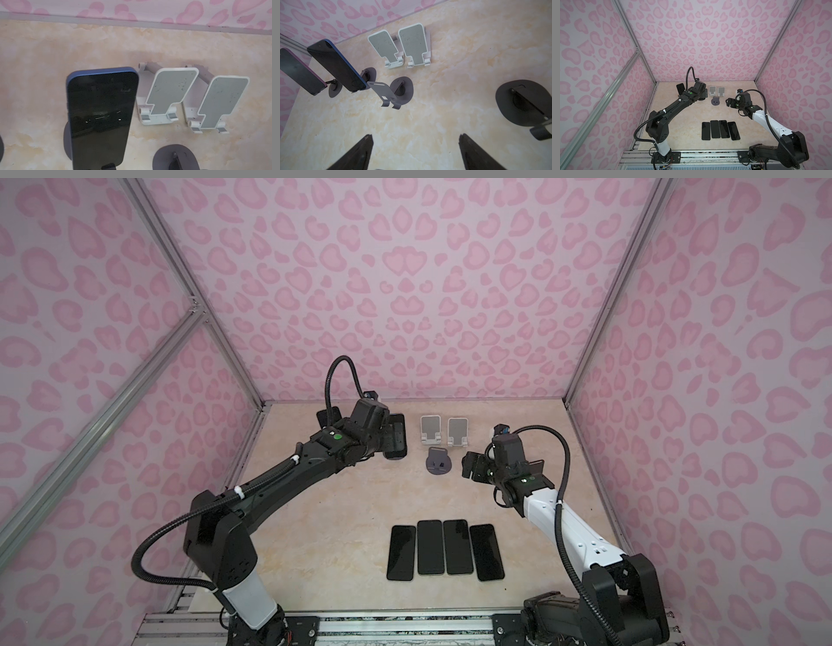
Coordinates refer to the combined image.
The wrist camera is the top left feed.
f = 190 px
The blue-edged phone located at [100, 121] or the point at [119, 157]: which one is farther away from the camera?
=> The point at [119, 157].
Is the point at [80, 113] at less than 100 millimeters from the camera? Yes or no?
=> No.
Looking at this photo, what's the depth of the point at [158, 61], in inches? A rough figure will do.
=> 16 inches.
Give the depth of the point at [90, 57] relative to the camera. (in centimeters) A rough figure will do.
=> 36 centimeters.
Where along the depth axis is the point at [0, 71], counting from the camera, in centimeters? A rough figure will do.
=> 30 centimeters.
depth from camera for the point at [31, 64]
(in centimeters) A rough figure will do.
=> 32 centimeters.
